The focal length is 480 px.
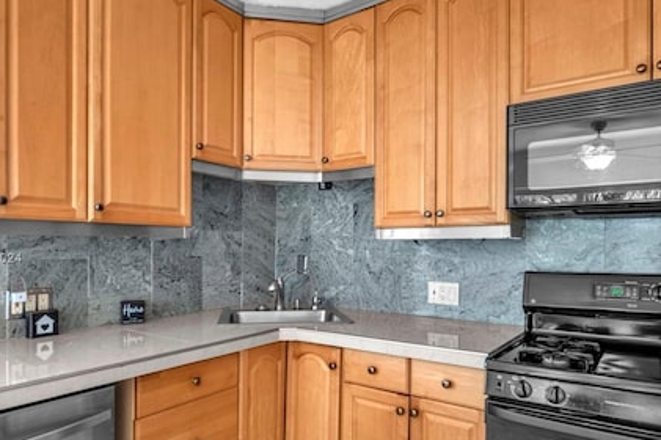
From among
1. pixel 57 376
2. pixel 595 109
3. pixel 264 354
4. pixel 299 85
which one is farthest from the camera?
pixel 299 85

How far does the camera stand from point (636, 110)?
1.66 m

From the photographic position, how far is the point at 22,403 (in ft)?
4.05

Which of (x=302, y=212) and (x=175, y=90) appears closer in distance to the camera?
(x=175, y=90)

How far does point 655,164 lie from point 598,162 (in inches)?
6.5

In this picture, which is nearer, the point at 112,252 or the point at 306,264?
the point at 112,252

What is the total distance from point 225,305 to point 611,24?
217 cm

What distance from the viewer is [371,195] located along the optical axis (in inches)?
104

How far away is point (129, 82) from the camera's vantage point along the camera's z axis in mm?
1919

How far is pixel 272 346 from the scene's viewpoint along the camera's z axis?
83.1 inches

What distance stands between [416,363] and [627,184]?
0.96m

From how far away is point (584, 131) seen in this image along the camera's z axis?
175cm

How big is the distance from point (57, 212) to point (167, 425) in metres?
0.84

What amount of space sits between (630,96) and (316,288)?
178cm

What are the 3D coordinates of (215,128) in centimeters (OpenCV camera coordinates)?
(-54, -43, 230)

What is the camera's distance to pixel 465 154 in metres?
2.05

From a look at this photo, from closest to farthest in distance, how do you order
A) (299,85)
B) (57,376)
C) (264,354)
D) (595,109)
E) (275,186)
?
(57,376), (595,109), (264,354), (299,85), (275,186)

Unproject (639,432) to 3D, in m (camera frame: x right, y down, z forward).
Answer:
(0.85, 0.59, 1.28)

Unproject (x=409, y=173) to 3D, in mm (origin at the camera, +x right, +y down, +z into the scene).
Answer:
(355, -204, 2202)

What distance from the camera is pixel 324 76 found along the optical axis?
253cm

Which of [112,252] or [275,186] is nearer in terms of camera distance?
[112,252]

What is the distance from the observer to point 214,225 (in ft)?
8.63

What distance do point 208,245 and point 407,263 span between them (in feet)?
3.53
